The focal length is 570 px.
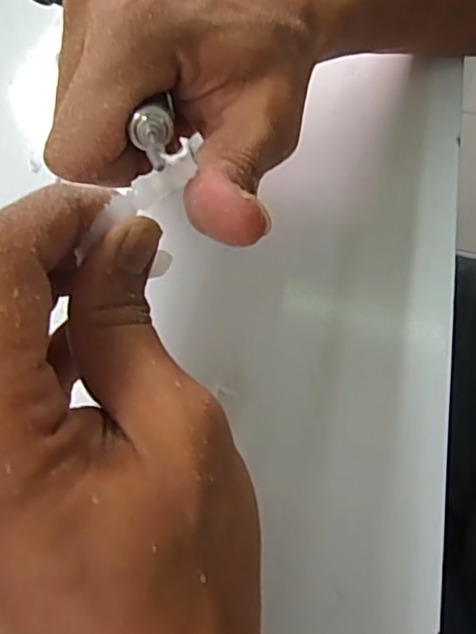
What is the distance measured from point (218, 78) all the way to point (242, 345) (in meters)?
0.12

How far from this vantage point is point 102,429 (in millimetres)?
149

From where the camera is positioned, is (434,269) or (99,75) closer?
(99,75)

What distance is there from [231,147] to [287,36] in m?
0.06

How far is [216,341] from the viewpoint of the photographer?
25.5cm

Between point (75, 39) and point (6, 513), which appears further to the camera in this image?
point (75, 39)

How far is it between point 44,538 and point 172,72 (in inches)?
5.35

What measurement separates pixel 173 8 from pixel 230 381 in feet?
0.49

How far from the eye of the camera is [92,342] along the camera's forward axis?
156 mm

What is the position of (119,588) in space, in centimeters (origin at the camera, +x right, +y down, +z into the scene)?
(-2.4, 5.3, 12.7)

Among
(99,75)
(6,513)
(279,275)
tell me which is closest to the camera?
(6,513)

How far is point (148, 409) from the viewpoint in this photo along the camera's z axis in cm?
14.8

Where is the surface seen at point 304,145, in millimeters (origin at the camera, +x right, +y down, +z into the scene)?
(35, -93, 294)

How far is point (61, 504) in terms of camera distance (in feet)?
0.41

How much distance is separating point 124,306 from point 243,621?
0.08m

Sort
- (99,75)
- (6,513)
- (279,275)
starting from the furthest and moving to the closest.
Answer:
(279,275) > (99,75) > (6,513)

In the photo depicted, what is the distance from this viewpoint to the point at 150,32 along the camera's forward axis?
0.543 feet

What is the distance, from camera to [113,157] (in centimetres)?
18.0

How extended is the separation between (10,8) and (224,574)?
0.37 meters

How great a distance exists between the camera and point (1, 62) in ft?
1.09

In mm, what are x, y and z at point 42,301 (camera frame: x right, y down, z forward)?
(-44, -5, 132)

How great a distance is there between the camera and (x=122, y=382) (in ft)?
0.50
